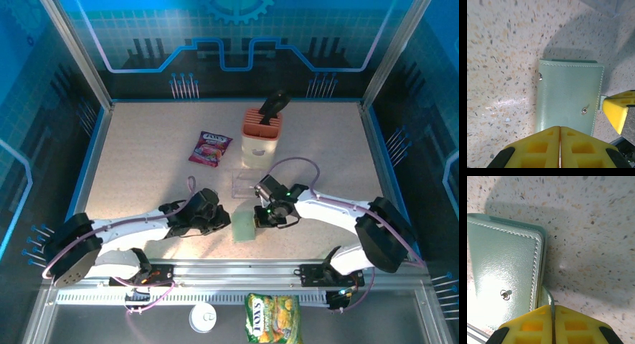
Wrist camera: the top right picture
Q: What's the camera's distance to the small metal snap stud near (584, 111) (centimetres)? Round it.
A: 16 cm
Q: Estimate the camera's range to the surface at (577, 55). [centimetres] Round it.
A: 16 cm
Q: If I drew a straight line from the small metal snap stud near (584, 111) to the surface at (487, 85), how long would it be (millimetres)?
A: 107 mm
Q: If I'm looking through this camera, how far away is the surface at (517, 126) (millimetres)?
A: 133 mm
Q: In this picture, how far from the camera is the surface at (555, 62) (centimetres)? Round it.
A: 12 cm
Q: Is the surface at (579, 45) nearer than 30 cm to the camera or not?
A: Yes
